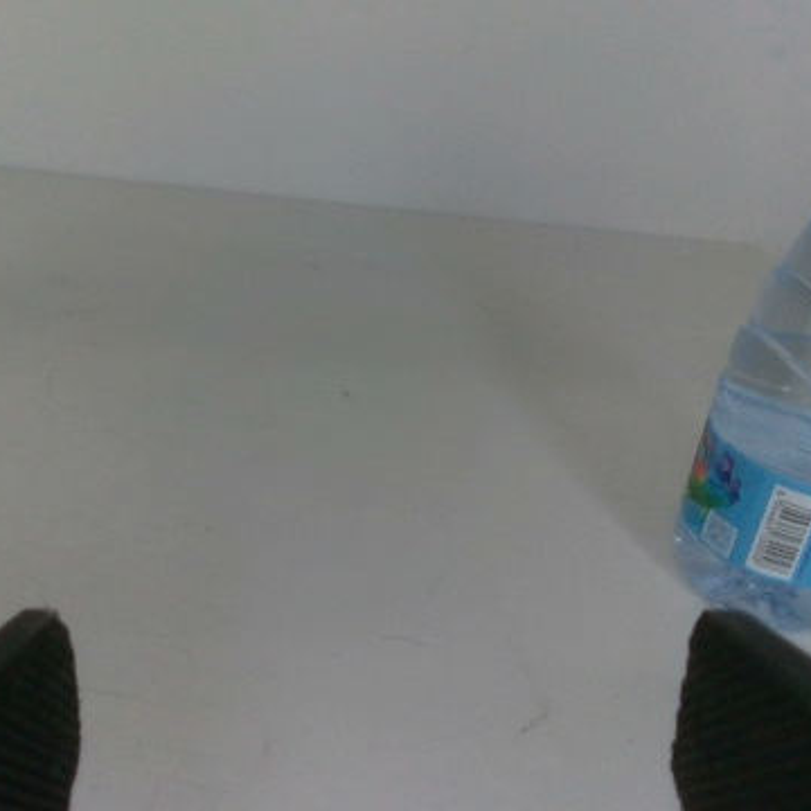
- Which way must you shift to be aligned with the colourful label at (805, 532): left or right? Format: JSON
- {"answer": "right"}
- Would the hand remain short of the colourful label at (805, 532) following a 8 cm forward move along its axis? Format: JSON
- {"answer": true}
